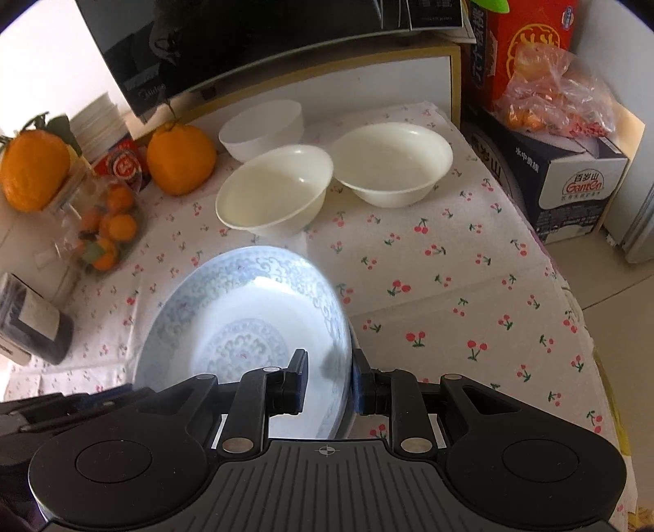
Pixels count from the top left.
more remote of the spot at (245, 26) and the spot at (520, 165) = The spot at (520, 165).
farther of the spot at (356, 177) and the spot at (542, 337) = The spot at (356, 177).
distance from camera to the spot at (159, 278) = 28.5 centimetres.
depth to the spot at (497, 176) = 53.9 centimetres.
